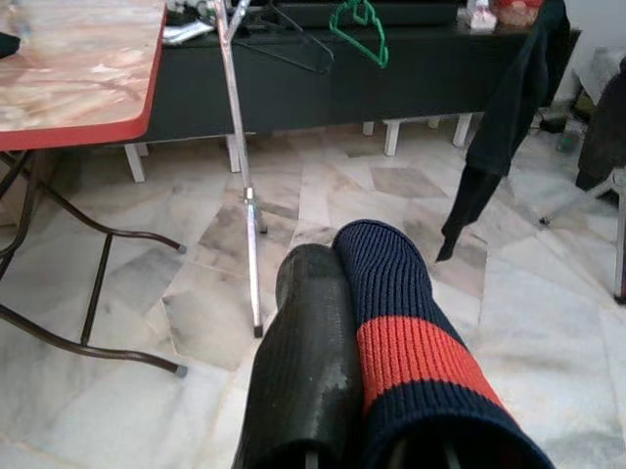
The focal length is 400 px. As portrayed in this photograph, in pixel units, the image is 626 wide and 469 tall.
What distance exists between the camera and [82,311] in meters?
1.10

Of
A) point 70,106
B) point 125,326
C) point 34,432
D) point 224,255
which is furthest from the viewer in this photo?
point 224,255

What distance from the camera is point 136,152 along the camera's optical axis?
1.56 metres

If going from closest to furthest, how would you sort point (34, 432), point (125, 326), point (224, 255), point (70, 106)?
point (70, 106) < point (34, 432) < point (125, 326) < point (224, 255)

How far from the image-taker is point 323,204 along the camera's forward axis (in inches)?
60.56

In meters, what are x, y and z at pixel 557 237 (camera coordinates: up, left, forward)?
(-0.014, -0.853, 1.408)

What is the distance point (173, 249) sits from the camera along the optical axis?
131.7 cm

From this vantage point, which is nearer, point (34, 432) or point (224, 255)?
point (34, 432)

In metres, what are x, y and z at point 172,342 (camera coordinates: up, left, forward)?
(-0.281, 0.371, 1.030)

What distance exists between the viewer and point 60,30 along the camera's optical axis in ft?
2.09

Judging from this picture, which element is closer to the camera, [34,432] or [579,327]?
[34,432]

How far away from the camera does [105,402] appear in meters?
0.90

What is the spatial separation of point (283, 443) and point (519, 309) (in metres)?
1.23

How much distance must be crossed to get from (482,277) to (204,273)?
860 millimetres

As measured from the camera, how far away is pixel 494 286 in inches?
47.56

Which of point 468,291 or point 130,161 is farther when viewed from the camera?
point 130,161

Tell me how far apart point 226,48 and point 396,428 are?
2.807 feet

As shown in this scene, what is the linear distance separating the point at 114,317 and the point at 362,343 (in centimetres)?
117.7

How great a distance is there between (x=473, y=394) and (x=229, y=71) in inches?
33.85

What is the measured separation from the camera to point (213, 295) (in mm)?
1160

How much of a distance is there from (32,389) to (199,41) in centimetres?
109.5

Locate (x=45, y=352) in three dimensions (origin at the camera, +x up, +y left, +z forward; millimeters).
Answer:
(-298, 681, 998)

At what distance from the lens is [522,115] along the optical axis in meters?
0.91
